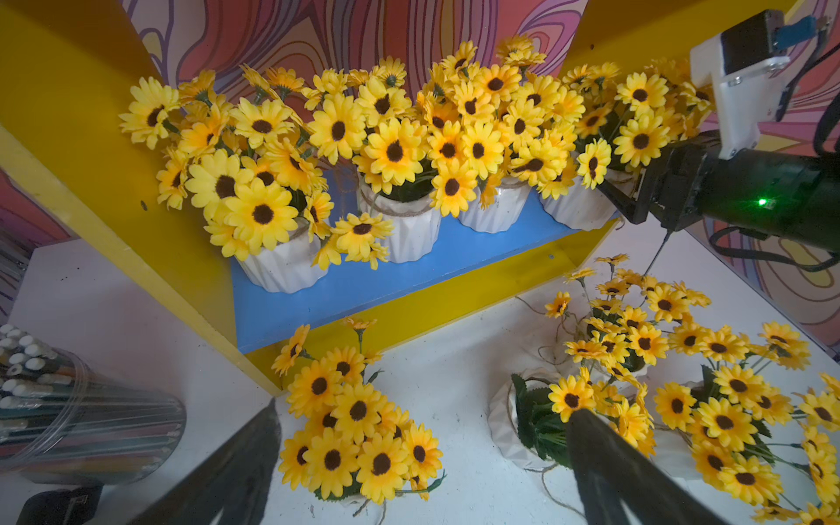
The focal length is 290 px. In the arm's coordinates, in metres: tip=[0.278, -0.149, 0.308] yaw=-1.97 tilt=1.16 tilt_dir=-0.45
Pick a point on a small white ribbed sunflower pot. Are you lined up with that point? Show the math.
Small white ribbed sunflower pot: pixel (281, 270)
Spot straight below the gripper: (399, 474)
Error right in the image ≈ -0.110 m
Error up in the image ≈ 0.136 m
Image right, in the arm's axes = (cos(yaw), sin(yaw)) = (cos(-1.97), sin(-1.97)) = (-0.389, -0.921)
Image up, in the arm's axes = (-sin(yaw), cos(yaw)) = (0.921, -0.389)
Move = error right · image right + error up · image up = -0.110 · (-0.389, -0.921) + 0.136 · (0.921, -0.389) = (0.168, 0.048) m
New position = tip + move = (0.278, -0.149) + (0.168, 0.048) = (0.446, -0.101) m
Distance to move = √(0.168² + 0.048²) = 0.175 m
Lined up (within 0.02 m)? 0.175 ≥ 0.02, so no
